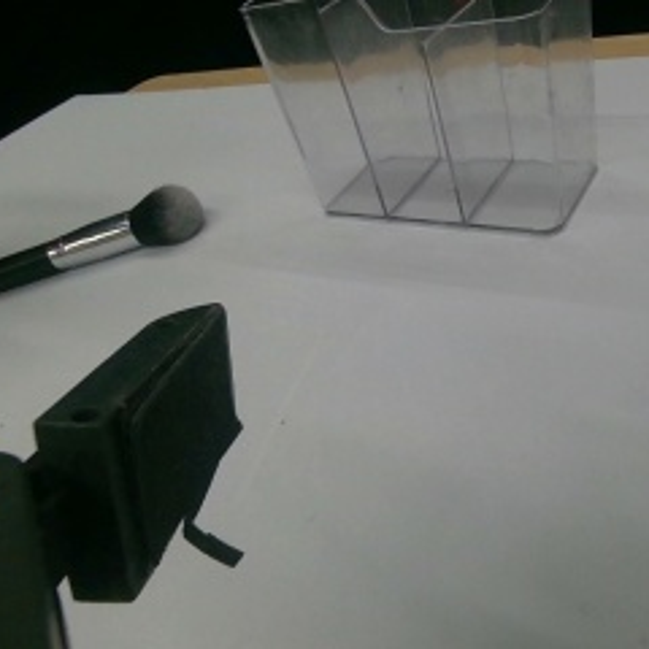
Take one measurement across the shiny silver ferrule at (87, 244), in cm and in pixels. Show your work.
True size ≈ 4.8 cm
Edges: (49, 259), (128, 230)
Size in pixels = sqrt((128 - 49)^2 + (259 - 230)^2) = 84 px
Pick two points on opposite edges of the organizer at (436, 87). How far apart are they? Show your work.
True size ≈ 13.3 cm
Edges: (285, 116), (593, 116)
Size in pixels = 593 - 285 = 308 px
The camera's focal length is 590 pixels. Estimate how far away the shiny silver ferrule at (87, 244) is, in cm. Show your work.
Depth = focal length * true size / size in pixels = 590 * 4.8 / 84 = 33.7 cm
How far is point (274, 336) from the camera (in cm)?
23.8
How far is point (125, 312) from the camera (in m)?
0.280
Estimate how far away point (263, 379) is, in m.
0.220
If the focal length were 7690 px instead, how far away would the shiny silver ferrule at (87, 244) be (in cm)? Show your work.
Depth = focal length * true size / size in pixels = 7690 * 4.8 / 84 = 439.4 cm
